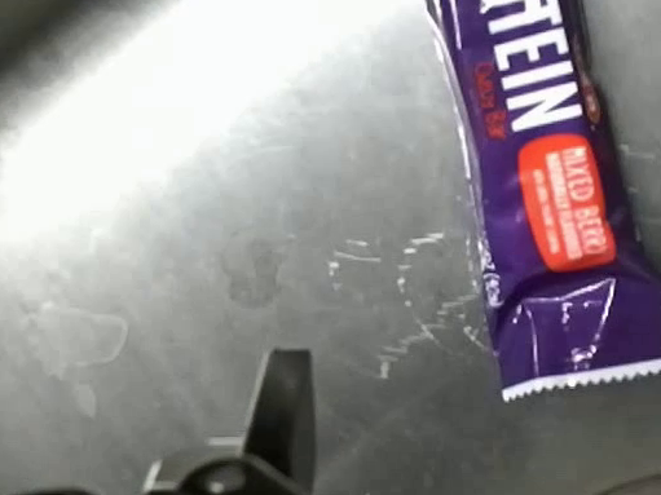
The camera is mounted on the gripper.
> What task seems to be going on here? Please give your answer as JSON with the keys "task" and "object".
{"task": "possibly reaching for or picking up an item with a gripper", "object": "packaged protein bar"}
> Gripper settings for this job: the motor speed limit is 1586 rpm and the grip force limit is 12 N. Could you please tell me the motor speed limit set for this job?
The motor speed limit is 1586 rpm.
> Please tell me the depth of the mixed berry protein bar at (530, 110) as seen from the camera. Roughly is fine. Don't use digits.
Twenty-four centimetres
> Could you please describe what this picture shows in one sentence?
A purple-wrapped mixed berry protein bar lies on a scuffed grey surface with a bright glare at the upper left, while part of a dark gripper is visible at the bottom.
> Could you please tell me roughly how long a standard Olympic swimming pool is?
A standard Olympic swimming pool is 50 metres long.
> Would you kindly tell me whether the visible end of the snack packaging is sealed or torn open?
Sealed
